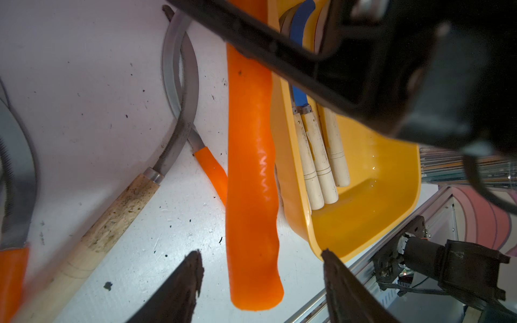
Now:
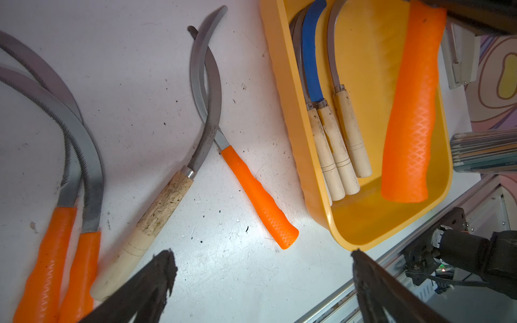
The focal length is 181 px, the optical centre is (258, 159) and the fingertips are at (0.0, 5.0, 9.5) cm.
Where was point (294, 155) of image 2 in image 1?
[276, 161]
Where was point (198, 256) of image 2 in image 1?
[162, 272]
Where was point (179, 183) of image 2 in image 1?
[141, 188]
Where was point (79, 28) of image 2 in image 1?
out of view
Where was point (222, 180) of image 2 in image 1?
[194, 185]
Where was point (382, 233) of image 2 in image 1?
[359, 244]
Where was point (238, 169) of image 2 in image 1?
[213, 173]
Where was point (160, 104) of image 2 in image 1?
[122, 92]
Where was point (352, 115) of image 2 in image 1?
[335, 124]
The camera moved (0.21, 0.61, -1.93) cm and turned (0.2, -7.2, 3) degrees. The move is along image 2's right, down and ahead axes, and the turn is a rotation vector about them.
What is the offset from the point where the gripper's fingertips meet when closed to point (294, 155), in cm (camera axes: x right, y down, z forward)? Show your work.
In image 1: (276, 161)
Lens distortion: small
Without the rotation = (276, 161) rotated by (-0.2, 7.2, -3) degrees = (299, 160)
Parallax in x = 299 − 294 = 5 px, too small to triangulate
Estimated depth ≈ 24.6 cm
Right of the camera = (x − centre x) × depth / focal length = (294 − 258) × 24.6 / 181 = 4.9 cm
Down from the camera = (y − centre y) × depth / focal length = (155 − 159) × 24.6 / 181 = -0.5 cm
Offset = (right, down, depth) − fingertips = (4.9, -0.5, 24.6) − (0.0, 5.0, 9.5) = (4.9, -5.5, 15.1) cm
Between the fingers? no
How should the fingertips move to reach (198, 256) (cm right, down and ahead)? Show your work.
In image 1: (162, 272)
Lens distortion: small
Without the rotation = (162, 272) rotated by (-0.2, 7.2, -3) degrees = (195, 271)
Parallax in y = 271 − 256 = 15 px
Pixels from centre = 271 − 159 = 112 px
Depth = (focal length × move down − pixels from centre × move ahead) / parallax = (181 × 0.61 − 112 × (-1.93)) / 15 = (110.41 − (-216.16)) / 15 = 326.57 / 15 = 21.8 cm
Right of the camera ≈ -7.2 cm
Down from the camera ≈ 11.0 cm
Offset = (right, down, depth) − fingertips = (-7.2, 11.0, 21.8) − (0.0, 5.0, 9.5) = (-7.2, 6.0, 12.3) cm
Between the fingers? no
